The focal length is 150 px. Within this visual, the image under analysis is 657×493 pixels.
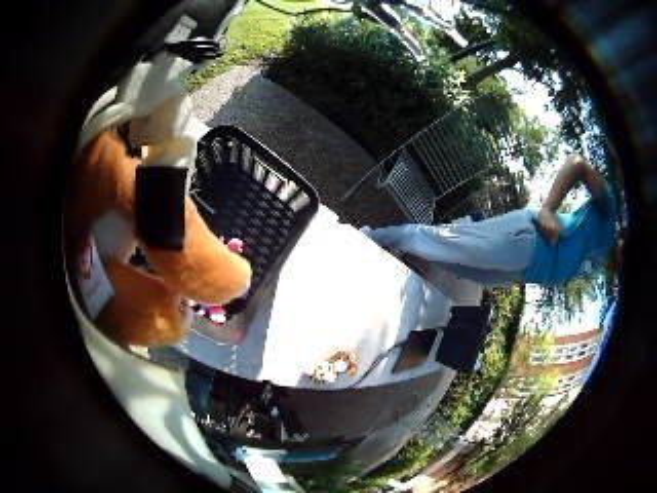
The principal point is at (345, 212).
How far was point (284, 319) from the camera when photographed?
378 millimetres

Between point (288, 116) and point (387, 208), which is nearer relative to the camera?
point (288, 116)

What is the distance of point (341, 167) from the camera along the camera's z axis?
1.155 meters

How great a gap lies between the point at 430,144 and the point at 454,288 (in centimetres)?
211.2

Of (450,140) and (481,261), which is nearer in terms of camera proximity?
(481,261)

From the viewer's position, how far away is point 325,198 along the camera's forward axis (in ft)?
3.457

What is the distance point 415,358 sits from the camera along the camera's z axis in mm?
638

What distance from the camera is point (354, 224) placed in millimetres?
1148

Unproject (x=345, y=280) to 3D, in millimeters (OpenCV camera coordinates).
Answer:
(15, 177, 495)

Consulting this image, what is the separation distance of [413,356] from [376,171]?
141.5 cm

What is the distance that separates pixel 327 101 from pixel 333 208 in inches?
38.94

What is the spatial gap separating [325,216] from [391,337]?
0.591 meters

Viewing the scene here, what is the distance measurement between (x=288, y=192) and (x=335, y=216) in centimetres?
18.6

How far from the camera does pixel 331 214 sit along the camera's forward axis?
1.653ft

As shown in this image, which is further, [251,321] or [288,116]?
[288,116]

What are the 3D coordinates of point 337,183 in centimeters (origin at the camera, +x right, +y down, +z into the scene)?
(-2.8, -31.4, 111.8)

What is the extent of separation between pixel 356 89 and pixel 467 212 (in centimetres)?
149.4

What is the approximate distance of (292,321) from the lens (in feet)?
1.274

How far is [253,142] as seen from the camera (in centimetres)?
26.7

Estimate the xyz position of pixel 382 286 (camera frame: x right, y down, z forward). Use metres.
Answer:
(0.163, 0.236, 0.575)

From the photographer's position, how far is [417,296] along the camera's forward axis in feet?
2.258

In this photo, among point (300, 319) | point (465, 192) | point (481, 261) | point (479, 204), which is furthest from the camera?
point (465, 192)

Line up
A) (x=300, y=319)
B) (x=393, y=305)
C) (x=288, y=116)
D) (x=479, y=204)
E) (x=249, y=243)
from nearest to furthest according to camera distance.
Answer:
1. (x=249, y=243)
2. (x=300, y=319)
3. (x=393, y=305)
4. (x=288, y=116)
5. (x=479, y=204)
